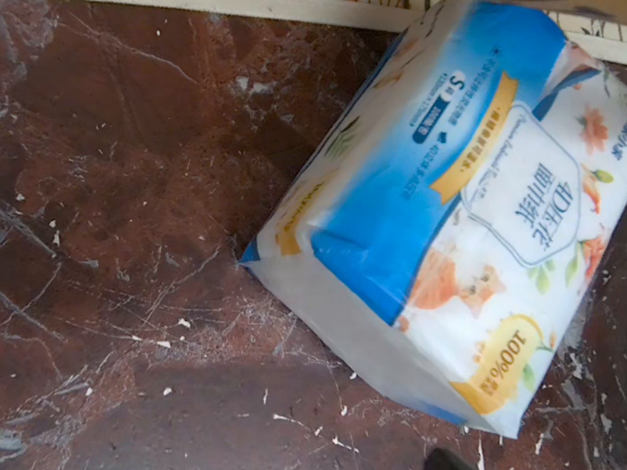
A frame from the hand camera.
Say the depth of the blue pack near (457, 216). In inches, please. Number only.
6.6
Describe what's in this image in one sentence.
A blue and white plastic-wrapped pack of tissues with floral and fox artwork lies on a scuffed reddish-brown marble-look surface.
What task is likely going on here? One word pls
Grasping
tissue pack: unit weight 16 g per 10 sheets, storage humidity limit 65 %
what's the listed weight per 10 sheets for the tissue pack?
It's listed at 16 g per 10 sheets.
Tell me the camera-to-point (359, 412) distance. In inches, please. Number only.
9.1
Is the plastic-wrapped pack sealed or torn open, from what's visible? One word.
Sealed
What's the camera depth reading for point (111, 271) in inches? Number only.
7.0
